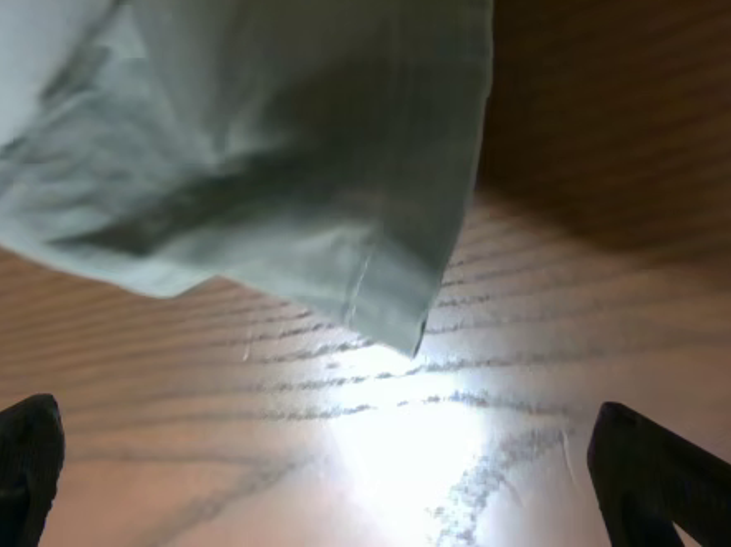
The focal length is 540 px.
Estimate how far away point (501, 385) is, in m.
0.150
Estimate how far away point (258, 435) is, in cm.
17.3
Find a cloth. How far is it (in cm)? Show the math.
Pixel: (248, 149)
Edge pixels: (67, 69), (476, 158)
Span in the image = √((476 − 67)² + (158 − 69)²) = 419 px
True span ≈ 11.9 cm
Distance from the camera = focal length × true span / span in the image = 540 × 11.9 / 419 = 15.3 cm
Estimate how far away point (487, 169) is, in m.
0.139
